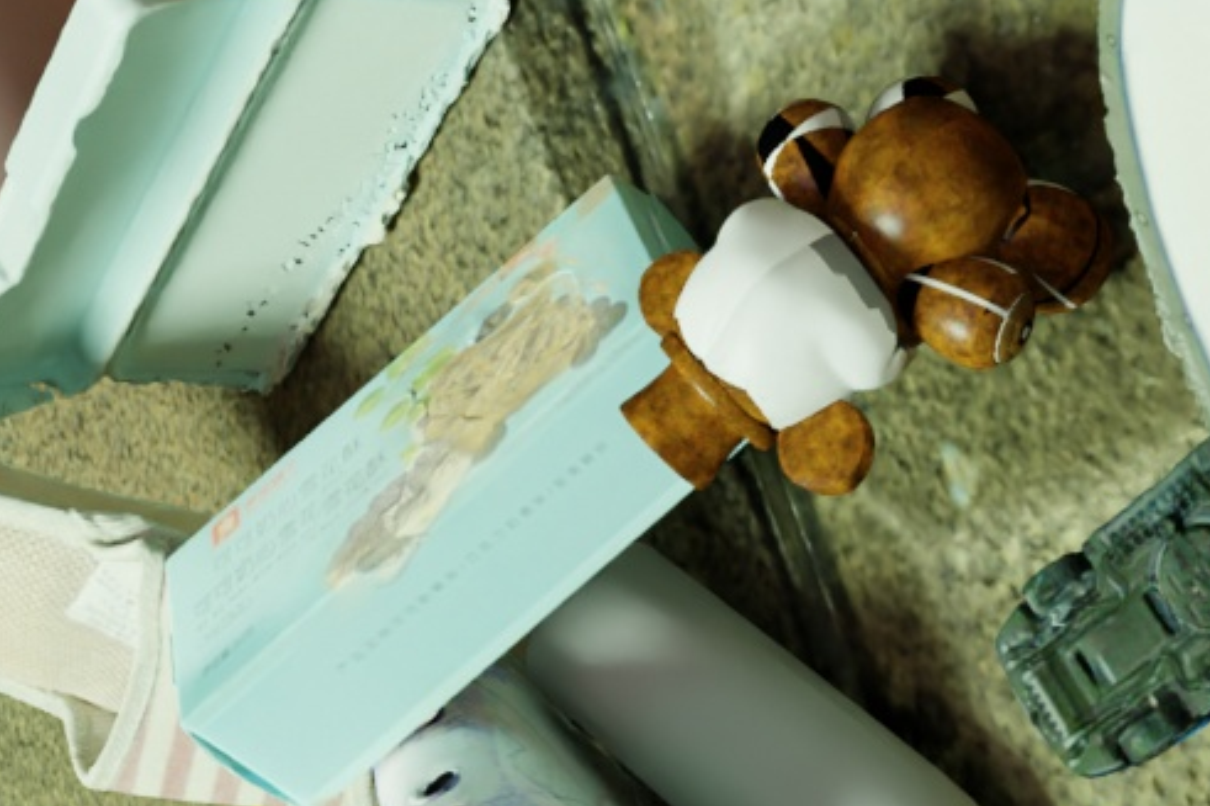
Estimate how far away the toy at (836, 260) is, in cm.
53.1
